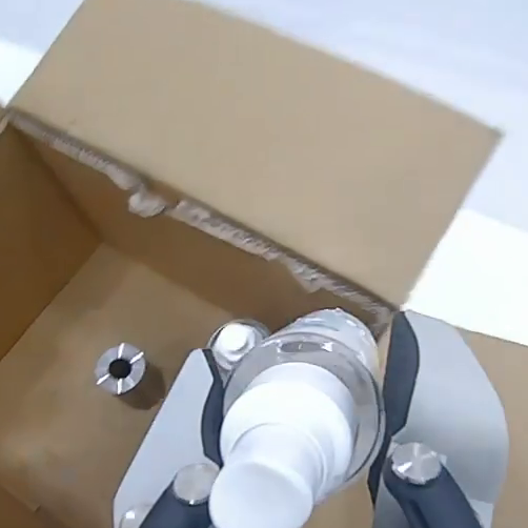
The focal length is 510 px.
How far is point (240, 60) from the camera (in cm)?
31.3
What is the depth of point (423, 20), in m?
1.466
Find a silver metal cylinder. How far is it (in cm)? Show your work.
Position in the image: (123, 371)
Opposite edges: (118, 398), (144, 355)
Apparent span = sqrt((144 - 118)^2 + (398 - 355)^2) = 50 px
Physical span ≈ 3.5 cm
Depth = focal length * physical span / apparent span = 510 * 3.5 / 50 = 35.7 cm
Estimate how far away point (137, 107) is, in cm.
31.9
